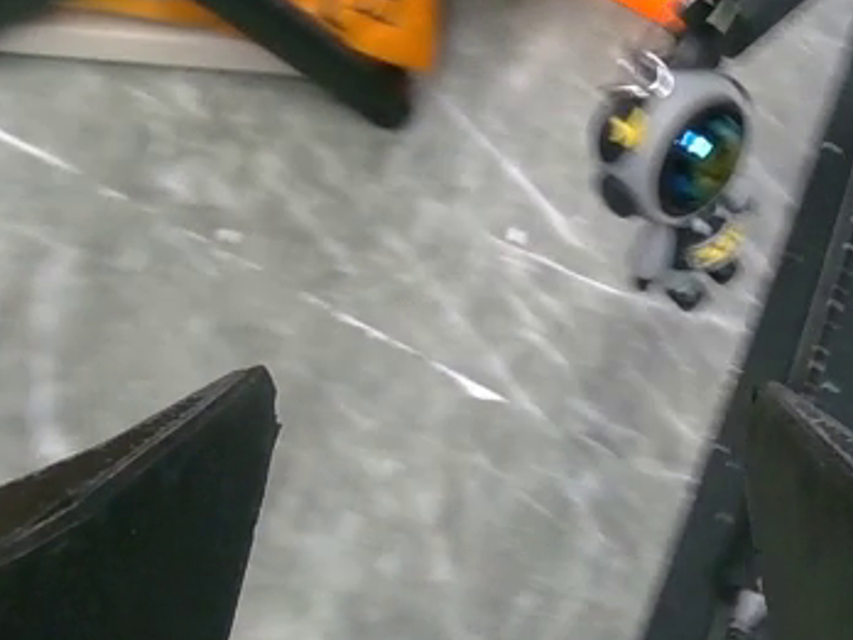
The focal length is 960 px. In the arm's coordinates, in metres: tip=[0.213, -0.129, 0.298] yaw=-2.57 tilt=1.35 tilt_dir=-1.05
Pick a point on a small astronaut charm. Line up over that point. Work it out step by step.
Small astronaut charm: at (672, 133)
Spot straight below the gripper: (367, 629)
Gap right in the image ≈ 0.020 m
Gap up in the image ≈ 0.037 m
Image right, in the arm's axes = (cos(yaw), sin(yaw)) = (cos(-2.57), sin(-2.57)) = (-0.841, -0.541)
Image up, in the arm's axes = (-sin(yaw), cos(yaw)) = (0.541, -0.841)
Move = gap right * image right + gap up * image up = 0.020 * (-0.841, -0.541) + 0.037 * (0.541, -0.841) = (0.003, -0.042) m
Target = tip + move = (0.213, -0.129) + (0.003, -0.042) = (0.216, -0.171) m
Length of the move = sqrt(0.003^2 + (-0.042)^2) = 0.042 m
Lined up before moving (within 0.02 m)? 0.042 >= 0.02, so no
